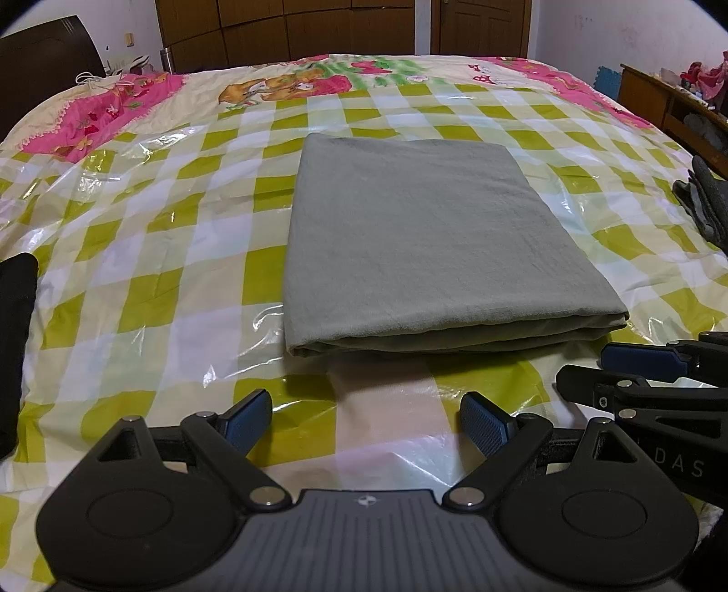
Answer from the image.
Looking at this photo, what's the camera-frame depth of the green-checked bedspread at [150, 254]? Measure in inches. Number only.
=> 10.1
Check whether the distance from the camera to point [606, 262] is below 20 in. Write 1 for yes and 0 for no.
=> 1
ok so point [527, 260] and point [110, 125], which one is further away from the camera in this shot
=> point [110, 125]
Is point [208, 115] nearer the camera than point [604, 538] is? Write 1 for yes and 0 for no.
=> 0
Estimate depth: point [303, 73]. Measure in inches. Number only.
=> 27.3
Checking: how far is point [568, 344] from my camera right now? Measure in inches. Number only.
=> 7.0
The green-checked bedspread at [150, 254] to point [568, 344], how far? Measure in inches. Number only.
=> 13.1
